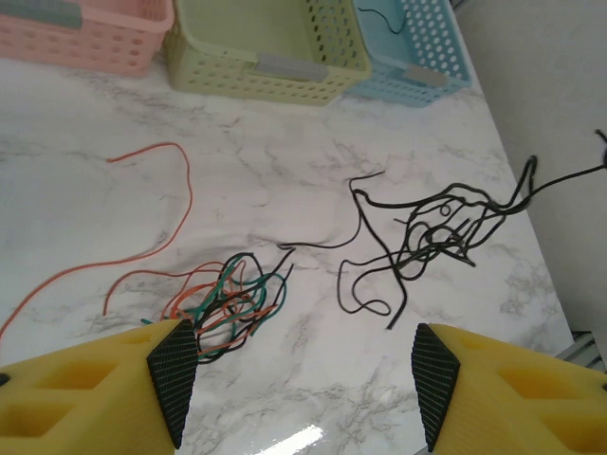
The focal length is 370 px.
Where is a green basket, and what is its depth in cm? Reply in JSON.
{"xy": [272, 63], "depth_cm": 33.8}
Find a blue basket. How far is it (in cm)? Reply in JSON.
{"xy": [399, 78], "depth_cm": 47.2}
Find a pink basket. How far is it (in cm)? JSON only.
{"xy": [119, 38], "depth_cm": 29.2}
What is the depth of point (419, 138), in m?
0.56
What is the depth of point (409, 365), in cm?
42.7
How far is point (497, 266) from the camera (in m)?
0.57
